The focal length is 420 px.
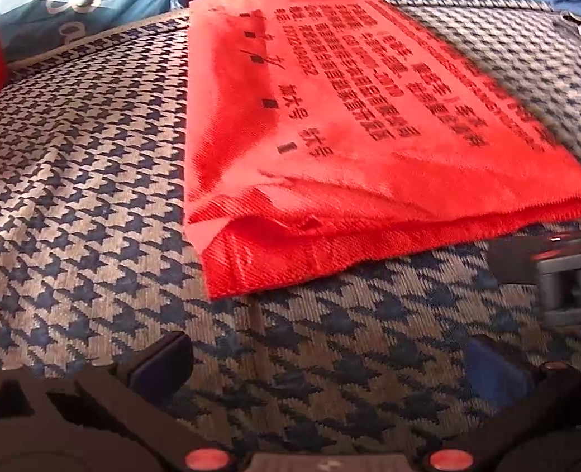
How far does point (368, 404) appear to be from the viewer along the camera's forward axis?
150 mm

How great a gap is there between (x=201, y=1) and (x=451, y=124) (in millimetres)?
330

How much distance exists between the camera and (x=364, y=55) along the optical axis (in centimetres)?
32.7

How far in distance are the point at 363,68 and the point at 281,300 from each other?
0.213 m

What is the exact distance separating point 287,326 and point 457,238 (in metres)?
0.094

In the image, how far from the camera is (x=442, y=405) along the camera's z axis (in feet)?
0.478

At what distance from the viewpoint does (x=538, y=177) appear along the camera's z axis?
0.202 metres

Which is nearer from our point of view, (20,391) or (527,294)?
(20,391)

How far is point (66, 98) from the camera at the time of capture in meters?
0.368

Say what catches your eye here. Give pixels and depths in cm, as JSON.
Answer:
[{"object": "houndstooth bedspread", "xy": [73, 187], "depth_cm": 26.7}, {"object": "red shopping bag", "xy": [358, 142], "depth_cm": 23.3}]

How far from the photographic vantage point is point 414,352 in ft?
0.533

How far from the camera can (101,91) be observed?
364 mm

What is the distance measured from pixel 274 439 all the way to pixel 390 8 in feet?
1.398

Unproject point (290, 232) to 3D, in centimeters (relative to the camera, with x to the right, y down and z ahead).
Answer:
(0.0, -0.1, 18.7)

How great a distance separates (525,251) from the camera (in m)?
0.137

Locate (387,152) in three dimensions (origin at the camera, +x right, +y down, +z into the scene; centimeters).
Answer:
(5.2, -4.5, 21.8)

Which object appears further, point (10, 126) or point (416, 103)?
point (10, 126)
